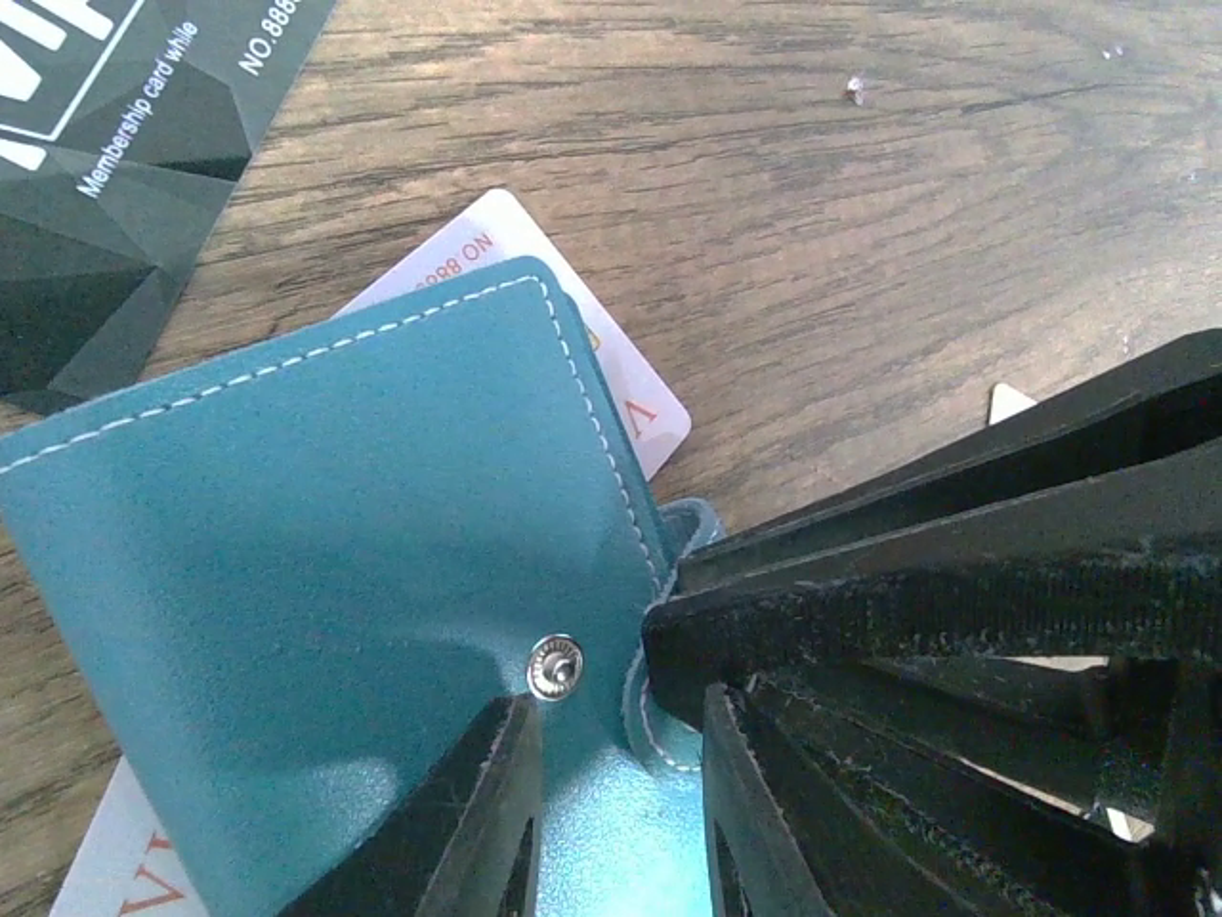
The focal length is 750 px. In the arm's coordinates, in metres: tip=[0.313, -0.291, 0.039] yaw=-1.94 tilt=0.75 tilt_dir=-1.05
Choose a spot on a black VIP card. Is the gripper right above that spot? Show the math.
Black VIP card: pixel (138, 104)
Spot straight below the gripper: (585, 723)
Gap right in the image ≈ -0.059 m
Gap up in the image ≈ 0.083 m
Image right, in the arm's axes = (cos(yaw), sin(yaw)) = (cos(-1.94), sin(-1.94)) = (-0.361, -0.933)
Image up, in the arm's axes = (-sin(yaw), cos(yaw)) = (0.933, -0.361)
Move = gap right × image right + gap up × image up = -0.059 × (-0.361, -0.933) + 0.083 × (0.933, -0.361) = (0.099, 0.025) m
New position = tip + move = (0.313, -0.291) + (0.099, 0.025) = (0.412, -0.266) m
Length of the move = √(0.099² + 0.025²) = 0.102 m
Lined up (within 0.02 m)? 0.102 ≥ 0.02, so no
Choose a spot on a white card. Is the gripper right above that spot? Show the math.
White card: pixel (493, 230)
Spot straight below the gripper: (585, 723)
Gap right in the image ≈ -0.008 m
Gap up in the image ≈ 0.076 m
Image right, in the arm's axes = (cos(yaw), sin(yaw)) = (cos(-1.94), sin(-1.94)) = (-0.361, -0.933)
Image up, in the arm's axes = (-sin(yaw), cos(yaw)) = (0.933, -0.361)
Move = gap right × image right + gap up × image up = -0.008 × (-0.361, -0.933) + 0.076 × (0.933, -0.361) = (0.074, -0.020) m
New position = tip + move = (0.313, -0.291) + (0.074, -0.020) = (0.387, -0.311) m
Length of the move = √(0.074² + (-0.020)²) = 0.077 m
Lined up (within 0.02 m)? 0.077 ≥ 0.02, so no
